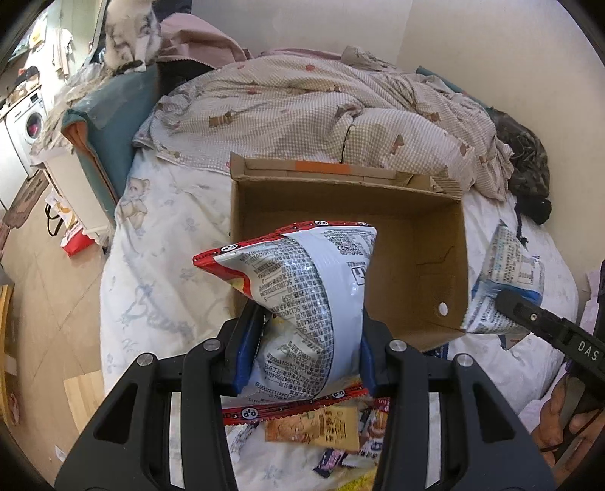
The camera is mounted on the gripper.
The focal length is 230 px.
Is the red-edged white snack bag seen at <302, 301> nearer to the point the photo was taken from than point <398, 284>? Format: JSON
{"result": true}

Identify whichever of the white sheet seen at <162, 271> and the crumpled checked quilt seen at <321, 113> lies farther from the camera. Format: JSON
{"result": "crumpled checked quilt"}

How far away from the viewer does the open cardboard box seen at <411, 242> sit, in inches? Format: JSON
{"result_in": 13.5}

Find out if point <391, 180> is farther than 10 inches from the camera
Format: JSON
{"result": true}

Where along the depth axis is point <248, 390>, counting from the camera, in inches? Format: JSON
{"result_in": 3.0}

